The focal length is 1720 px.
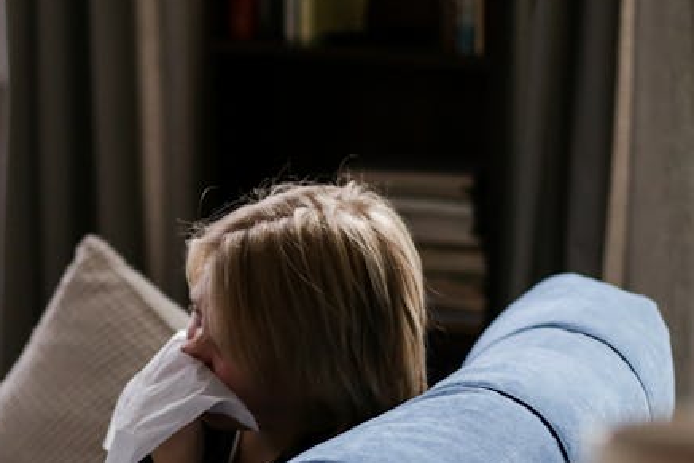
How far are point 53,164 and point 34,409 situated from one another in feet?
2.56

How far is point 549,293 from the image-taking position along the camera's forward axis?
83.2 inches

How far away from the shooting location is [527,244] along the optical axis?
109 inches

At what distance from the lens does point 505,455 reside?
1602mm

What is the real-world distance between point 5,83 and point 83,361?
2.87ft

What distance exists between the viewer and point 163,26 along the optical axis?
3.17m

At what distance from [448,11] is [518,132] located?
0.75 feet

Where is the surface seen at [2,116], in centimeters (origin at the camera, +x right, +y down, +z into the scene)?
(-64, -22, 318)

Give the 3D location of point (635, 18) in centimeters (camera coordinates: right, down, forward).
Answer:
(44, -32, 272)

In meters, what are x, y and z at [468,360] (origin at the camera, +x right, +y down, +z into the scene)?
(0.14, 0.14, 1.94)

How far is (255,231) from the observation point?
2.04 meters

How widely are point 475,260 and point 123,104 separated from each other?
2.42ft

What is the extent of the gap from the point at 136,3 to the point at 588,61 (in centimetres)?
89

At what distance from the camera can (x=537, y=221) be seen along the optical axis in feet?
9.14

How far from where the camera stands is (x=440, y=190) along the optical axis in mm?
2859

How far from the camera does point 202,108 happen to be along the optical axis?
3.01m

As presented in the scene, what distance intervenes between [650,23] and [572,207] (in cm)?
30

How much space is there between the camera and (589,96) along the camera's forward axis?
273 cm
